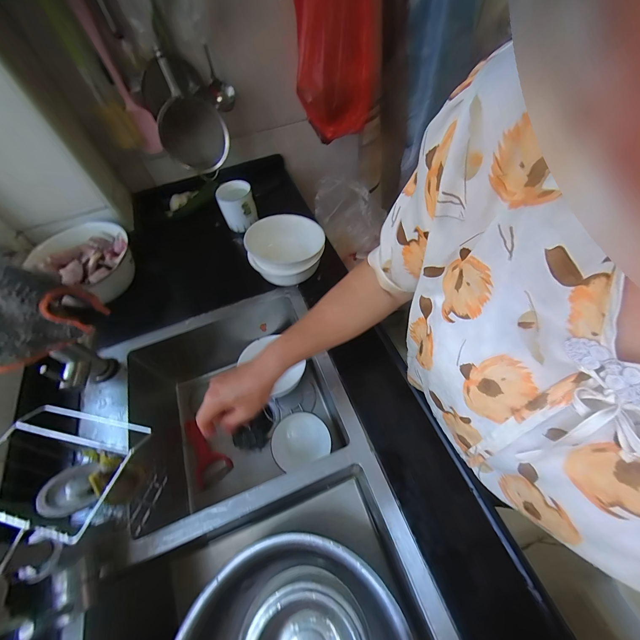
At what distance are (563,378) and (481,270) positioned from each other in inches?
4.03

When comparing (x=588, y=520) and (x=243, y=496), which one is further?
(x=243, y=496)

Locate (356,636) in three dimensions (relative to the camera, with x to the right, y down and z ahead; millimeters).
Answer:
(53, 459, 412)

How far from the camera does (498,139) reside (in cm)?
18.9

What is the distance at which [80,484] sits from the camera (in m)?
0.38

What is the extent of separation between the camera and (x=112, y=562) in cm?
37.4

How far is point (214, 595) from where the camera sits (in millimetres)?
424

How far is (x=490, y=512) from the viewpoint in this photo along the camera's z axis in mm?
366

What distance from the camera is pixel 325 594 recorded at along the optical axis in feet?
1.45

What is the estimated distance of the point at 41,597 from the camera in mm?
283

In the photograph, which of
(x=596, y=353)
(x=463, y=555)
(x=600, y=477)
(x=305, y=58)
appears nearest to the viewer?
(x=596, y=353)

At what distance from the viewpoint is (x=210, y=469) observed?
1.865 ft

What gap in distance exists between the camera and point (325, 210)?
68.9 centimetres

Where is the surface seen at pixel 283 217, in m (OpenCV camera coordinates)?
(-0.074, -0.210, 0.583)

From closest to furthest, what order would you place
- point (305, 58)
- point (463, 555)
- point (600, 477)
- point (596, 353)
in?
point (596, 353)
point (600, 477)
point (463, 555)
point (305, 58)

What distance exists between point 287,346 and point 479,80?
11.96 inches

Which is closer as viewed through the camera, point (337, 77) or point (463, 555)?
point (463, 555)

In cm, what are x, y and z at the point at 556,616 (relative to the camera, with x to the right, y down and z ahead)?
(25.5, 31.9, 30.6)

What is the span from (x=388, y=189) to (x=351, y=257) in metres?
0.33

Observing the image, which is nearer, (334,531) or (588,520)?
(588,520)

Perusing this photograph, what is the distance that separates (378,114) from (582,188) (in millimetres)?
618

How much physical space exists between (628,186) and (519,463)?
0.761 ft

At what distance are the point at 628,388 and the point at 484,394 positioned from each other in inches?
4.11
